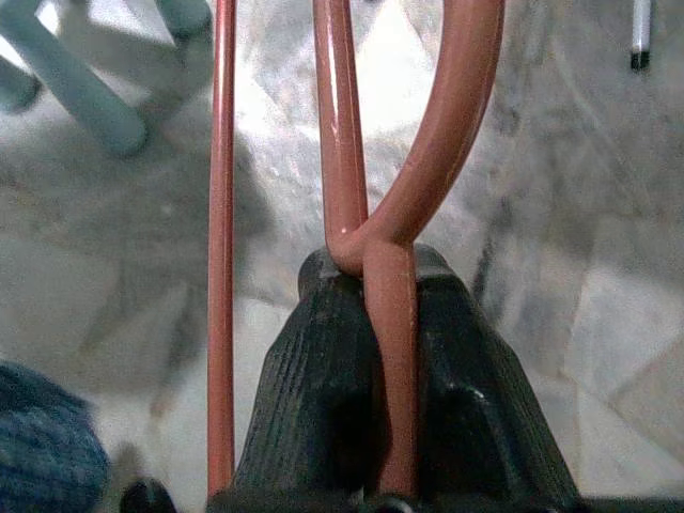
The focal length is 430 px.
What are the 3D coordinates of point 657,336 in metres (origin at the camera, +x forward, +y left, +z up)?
(0.639, -0.463, -0.124)

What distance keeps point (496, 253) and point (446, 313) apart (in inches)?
25.94

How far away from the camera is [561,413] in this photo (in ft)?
2.017

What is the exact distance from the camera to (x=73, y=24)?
2.759ft

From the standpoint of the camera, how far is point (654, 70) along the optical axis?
0.763 meters

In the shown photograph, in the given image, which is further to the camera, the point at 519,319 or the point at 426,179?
the point at 519,319

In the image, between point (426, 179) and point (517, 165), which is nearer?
point (426, 179)

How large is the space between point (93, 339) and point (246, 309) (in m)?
0.236

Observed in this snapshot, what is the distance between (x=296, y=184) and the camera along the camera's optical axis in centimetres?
71.7

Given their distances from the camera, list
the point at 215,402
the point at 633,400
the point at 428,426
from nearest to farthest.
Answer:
1. the point at 428,426
2. the point at 215,402
3. the point at 633,400

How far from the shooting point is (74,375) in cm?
65.0

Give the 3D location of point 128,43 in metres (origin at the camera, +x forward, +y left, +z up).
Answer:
(0.828, 0.408, 0.397)

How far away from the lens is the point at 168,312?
670 millimetres

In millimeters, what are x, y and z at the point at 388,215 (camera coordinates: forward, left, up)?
(66, -7, 5)

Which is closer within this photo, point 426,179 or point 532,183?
point 426,179

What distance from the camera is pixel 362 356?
0.058 metres

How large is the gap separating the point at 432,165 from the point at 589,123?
81.6 cm

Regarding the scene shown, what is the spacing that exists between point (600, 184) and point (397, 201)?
770 mm

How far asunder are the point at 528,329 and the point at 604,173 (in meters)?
0.294

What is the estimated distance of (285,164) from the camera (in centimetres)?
72.8

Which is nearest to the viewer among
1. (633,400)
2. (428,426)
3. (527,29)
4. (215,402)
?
(428,426)

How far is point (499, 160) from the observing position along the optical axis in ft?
2.367

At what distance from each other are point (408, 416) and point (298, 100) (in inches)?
29.77
